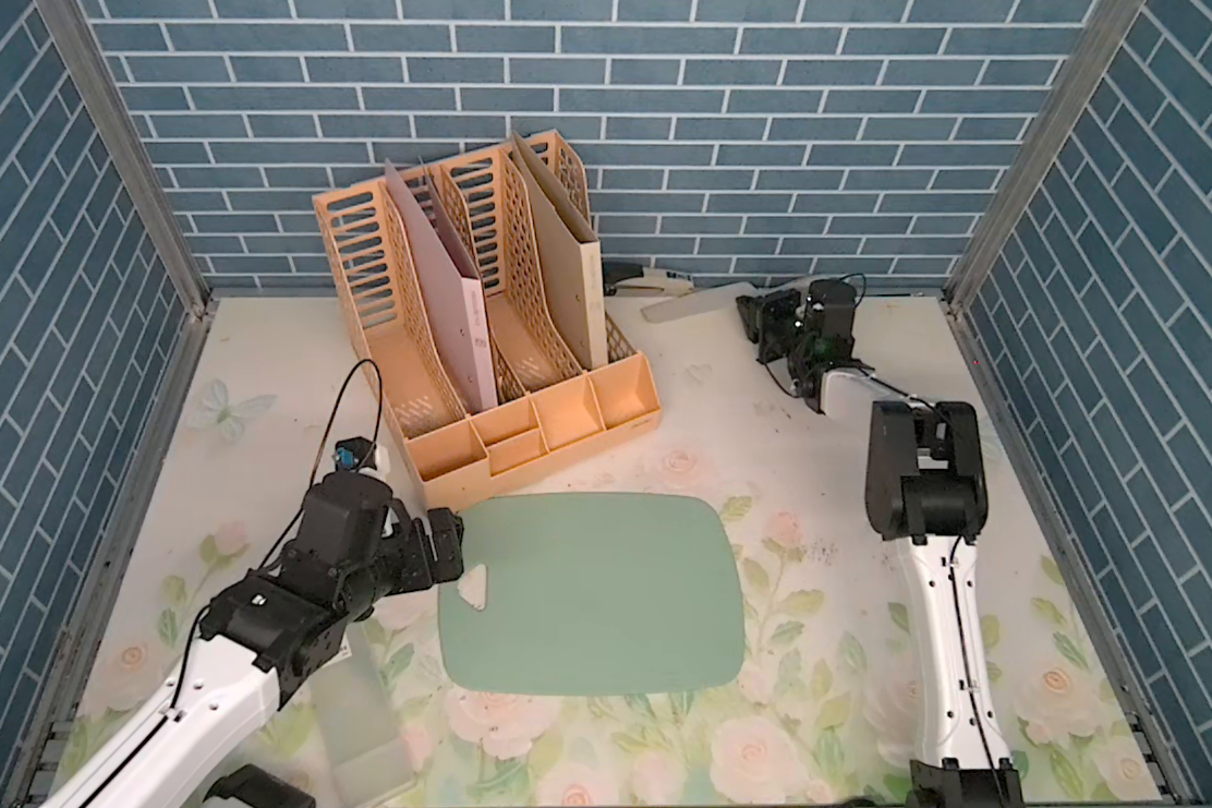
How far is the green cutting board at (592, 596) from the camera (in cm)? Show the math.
Edges: (592, 493), (592, 699)
Actual size ≈ 24.8 cm
Size in pixels = 699 − 493 = 206 px
Focal length ≈ 800 px
Distance = focal length × actual size ÷ size in pixels = 800 × 24.8 ÷ 206 = 96.3 cm
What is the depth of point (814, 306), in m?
0.982
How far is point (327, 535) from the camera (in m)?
0.607
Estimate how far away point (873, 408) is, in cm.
77.8
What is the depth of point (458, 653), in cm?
89.3
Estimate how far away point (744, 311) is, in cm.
113.7
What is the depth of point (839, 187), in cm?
112.7
